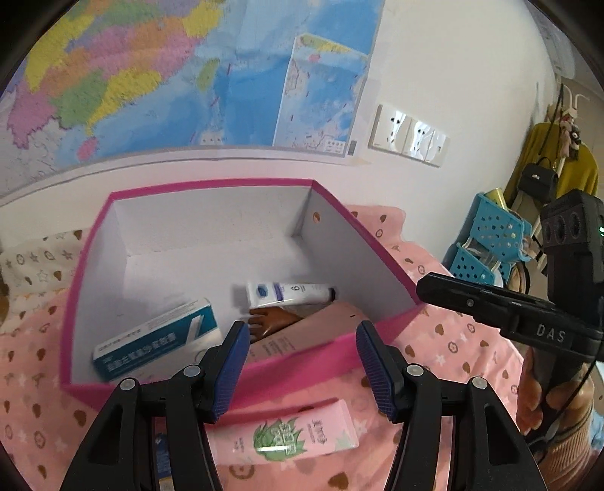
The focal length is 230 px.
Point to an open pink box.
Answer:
(94, 242)

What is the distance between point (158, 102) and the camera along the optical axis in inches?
7.67

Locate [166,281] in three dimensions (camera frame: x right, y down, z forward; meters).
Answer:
(-0.179, 0.020, 0.266)

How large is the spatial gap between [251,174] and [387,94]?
277mm

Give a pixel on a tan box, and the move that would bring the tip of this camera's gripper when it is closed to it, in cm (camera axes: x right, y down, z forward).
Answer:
(310,332), offset (0.7, 2.9, 8.5)

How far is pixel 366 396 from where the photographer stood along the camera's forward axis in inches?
8.47

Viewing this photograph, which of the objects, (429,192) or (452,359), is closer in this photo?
(452,359)

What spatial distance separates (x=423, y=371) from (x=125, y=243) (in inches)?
14.11

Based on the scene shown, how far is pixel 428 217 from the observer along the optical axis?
1.934 feet

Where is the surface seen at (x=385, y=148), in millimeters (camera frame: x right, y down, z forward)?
(156, -221, 381)

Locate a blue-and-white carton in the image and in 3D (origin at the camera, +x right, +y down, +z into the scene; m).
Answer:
(159, 340), at (-0.116, 0.060, 0.155)

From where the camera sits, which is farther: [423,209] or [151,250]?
[423,209]

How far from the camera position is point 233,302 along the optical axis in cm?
27.0

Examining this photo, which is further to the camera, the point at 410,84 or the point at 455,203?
the point at 455,203

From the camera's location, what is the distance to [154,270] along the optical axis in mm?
273

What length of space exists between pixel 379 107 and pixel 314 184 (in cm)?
19.3

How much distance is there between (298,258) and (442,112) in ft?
1.512

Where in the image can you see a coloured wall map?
[181,72]

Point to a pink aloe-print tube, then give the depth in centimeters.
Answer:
(287, 434), 15.4 centimeters

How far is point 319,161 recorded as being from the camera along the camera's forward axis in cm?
35.9

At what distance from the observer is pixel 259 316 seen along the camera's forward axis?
0.242 metres

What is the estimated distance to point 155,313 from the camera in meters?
0.230

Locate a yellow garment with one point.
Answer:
(581, 170)
